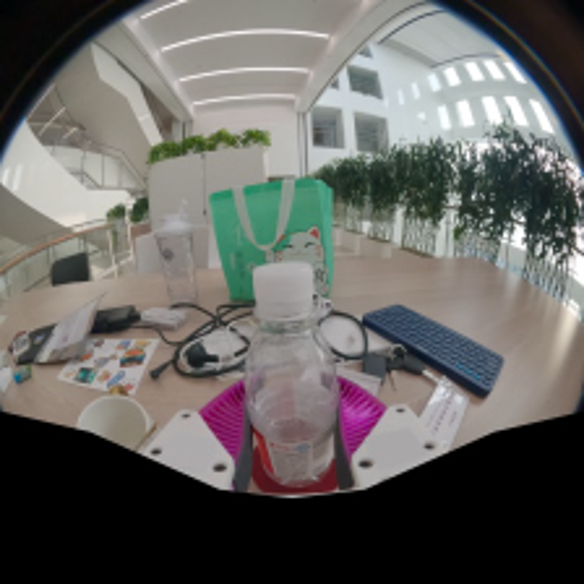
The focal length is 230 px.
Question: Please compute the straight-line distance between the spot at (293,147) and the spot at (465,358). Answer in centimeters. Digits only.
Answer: 701.9

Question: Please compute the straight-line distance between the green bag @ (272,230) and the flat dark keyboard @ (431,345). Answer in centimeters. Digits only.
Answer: 35.0

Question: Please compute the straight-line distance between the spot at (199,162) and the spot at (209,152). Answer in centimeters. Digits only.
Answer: 17.9

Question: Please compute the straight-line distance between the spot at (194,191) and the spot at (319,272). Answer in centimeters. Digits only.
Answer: 255.9

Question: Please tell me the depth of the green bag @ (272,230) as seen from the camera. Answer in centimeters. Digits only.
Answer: 43.8

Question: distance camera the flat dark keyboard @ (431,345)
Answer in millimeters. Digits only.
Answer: 282

